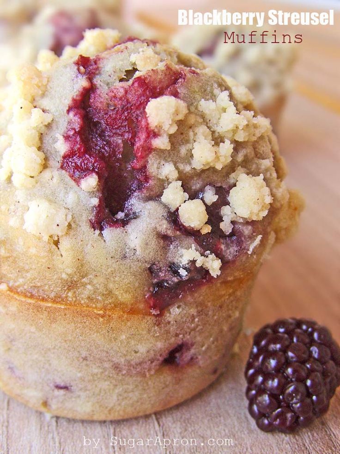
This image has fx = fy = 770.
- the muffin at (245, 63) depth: 0.345 m.
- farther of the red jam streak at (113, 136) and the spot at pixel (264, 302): The spot at pixel (264, 302).
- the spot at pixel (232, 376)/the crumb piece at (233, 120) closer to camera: The crumb piece at (233, 120).
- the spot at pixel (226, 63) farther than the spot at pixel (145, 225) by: 0.173 m.
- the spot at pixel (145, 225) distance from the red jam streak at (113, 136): 0.022 m.
